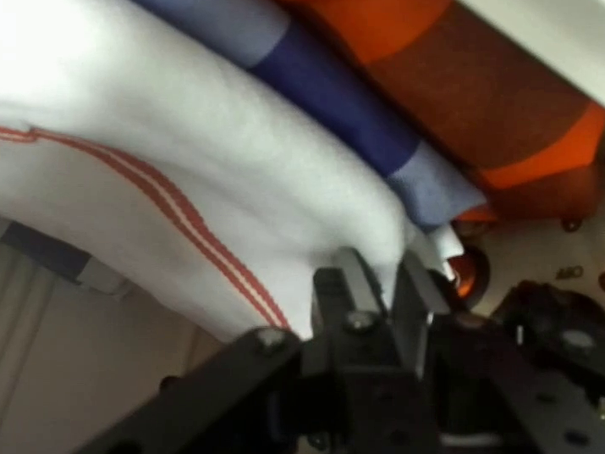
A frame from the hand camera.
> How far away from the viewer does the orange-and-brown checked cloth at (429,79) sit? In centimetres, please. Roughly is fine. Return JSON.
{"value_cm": 14}
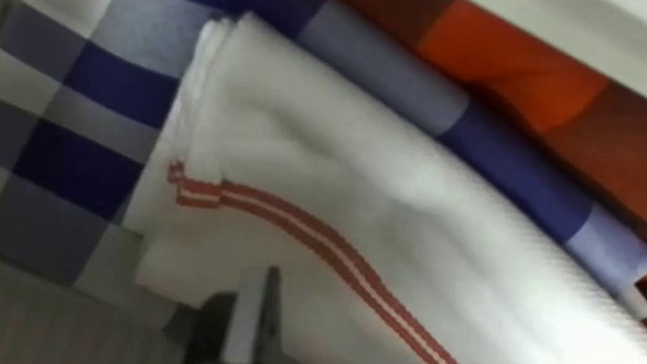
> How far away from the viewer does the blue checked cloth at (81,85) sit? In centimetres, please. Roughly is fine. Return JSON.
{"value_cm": 26}
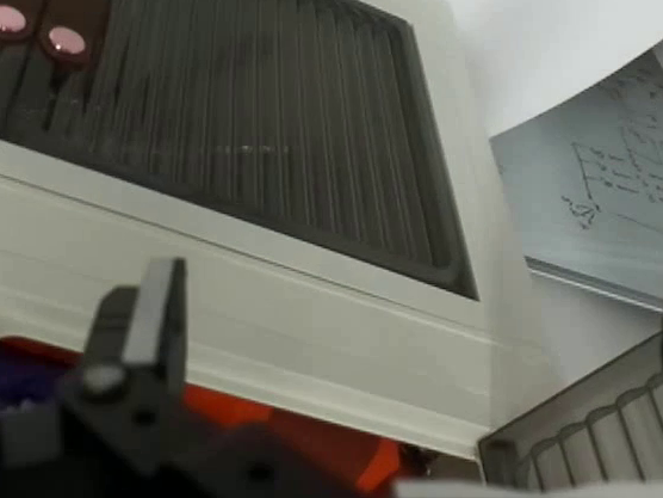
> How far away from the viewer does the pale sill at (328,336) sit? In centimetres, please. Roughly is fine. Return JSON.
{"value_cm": 30}
